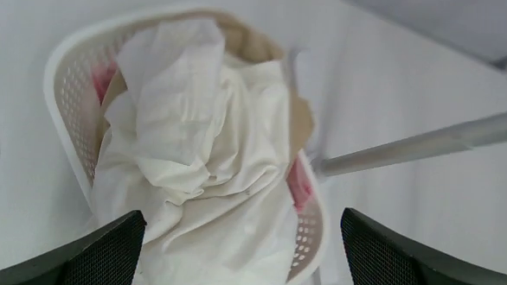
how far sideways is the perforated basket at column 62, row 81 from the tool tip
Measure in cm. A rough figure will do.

19 left

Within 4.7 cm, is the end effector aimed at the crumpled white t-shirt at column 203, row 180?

No

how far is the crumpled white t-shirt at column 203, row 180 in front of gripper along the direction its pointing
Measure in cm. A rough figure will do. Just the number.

11

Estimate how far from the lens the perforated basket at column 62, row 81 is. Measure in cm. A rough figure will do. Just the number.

36

